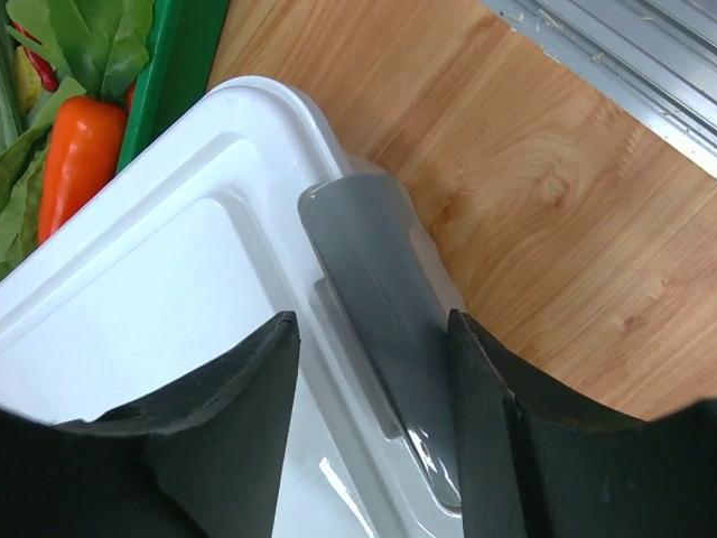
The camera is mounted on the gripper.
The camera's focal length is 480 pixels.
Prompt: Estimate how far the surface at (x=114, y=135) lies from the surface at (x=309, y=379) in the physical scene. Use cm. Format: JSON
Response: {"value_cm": 24.2}

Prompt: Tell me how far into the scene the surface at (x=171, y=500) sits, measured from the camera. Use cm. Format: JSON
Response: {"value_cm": 6.0}

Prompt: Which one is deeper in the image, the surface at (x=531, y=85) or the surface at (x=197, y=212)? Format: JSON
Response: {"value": "surface at (x=531, y=85)"}

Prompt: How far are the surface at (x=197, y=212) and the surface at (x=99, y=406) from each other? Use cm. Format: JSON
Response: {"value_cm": 10.1}

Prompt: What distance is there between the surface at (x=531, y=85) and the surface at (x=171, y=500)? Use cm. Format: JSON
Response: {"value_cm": 26.8}

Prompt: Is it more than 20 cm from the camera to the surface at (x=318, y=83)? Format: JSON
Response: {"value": true}

